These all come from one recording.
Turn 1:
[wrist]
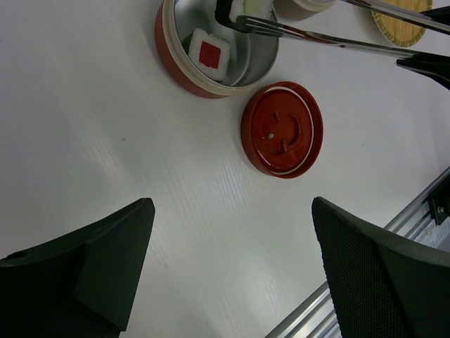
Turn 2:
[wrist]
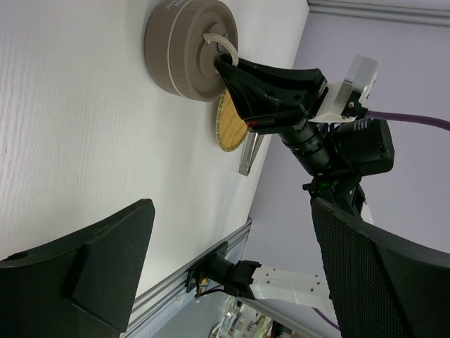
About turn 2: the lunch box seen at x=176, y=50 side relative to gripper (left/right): left
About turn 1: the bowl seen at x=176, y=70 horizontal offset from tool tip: left 5cm
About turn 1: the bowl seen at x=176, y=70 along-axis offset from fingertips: 15cm
